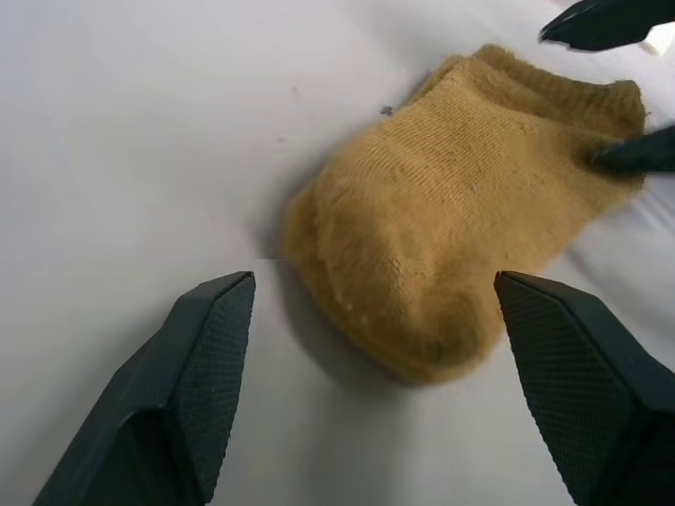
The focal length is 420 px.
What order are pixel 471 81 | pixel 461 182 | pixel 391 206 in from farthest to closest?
pixel 471 81 → pixel 461 182 → pixel 391 206

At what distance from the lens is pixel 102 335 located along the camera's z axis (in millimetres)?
87

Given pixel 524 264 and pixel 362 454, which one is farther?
pixel 524 264

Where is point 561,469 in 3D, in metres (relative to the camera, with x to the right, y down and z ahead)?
(0.039, 0.038, 0.073)

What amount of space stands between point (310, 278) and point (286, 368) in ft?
0.079

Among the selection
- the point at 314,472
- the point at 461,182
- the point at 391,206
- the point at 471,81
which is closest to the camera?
the point at 314,472

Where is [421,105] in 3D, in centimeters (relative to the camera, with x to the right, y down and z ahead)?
(3.1, -5.6, 15.5)

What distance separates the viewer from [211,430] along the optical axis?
0.070 meters

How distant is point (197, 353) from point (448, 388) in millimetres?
69

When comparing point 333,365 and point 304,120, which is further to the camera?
point 304,120

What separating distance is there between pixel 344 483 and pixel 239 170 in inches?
3.43

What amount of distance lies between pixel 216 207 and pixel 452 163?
81 mm

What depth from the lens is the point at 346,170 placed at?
0.118 meters

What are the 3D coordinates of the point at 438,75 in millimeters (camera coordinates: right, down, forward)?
(44, -80, 184)

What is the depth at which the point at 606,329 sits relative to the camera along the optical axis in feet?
0.224

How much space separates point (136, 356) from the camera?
0.066 m

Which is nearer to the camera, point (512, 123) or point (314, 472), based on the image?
point (314, 472)

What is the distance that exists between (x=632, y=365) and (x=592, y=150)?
0.471 feet

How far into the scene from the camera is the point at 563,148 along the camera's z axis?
0.572 feet

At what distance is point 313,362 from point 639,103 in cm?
19.2

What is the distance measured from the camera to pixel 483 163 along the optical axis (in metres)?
0.151

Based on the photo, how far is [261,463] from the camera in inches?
3.35

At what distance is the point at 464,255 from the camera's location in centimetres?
12.6
